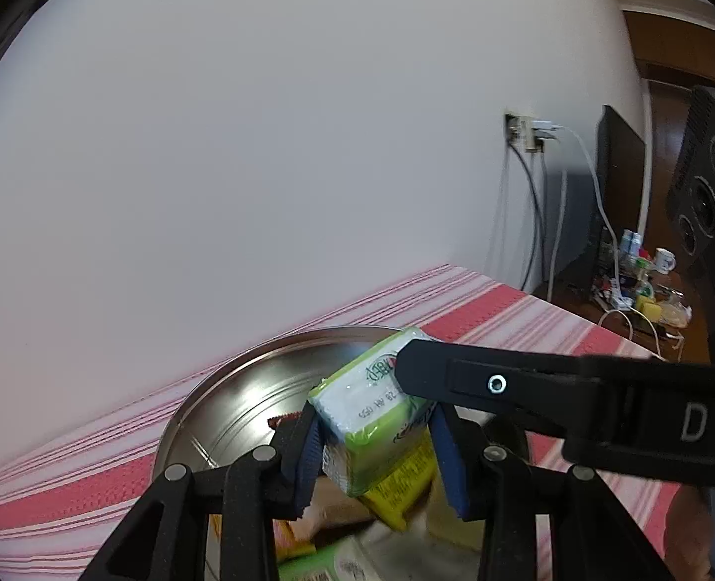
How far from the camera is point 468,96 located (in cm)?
45.7

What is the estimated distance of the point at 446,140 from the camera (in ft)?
1.535

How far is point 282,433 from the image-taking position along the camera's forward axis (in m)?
0.092

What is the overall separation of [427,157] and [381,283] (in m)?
0.222

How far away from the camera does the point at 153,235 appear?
0.277m

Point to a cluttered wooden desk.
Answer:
[642, 282]

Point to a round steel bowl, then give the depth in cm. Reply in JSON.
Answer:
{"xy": [234, 396], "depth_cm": 24.9}

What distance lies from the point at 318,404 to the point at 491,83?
25.80 inches

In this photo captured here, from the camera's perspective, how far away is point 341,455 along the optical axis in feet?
0.335

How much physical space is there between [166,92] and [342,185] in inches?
10.12

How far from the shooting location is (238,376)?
0.258 m

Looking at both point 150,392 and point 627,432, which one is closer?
point 627,432

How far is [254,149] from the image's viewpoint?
0.310m

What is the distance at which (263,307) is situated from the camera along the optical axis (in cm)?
39.1

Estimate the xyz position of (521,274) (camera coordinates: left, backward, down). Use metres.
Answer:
(-0.456, -0.775, -0.049)

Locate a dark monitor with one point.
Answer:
(617,172)

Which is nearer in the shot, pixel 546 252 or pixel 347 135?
pixel 347 135

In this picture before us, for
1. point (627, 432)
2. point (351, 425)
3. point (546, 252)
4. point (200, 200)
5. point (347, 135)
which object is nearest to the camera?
point (627, 432)

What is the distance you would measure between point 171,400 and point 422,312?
0.367m

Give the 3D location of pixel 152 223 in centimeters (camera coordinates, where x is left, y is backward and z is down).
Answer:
(22.0, -27.2, -7.4)
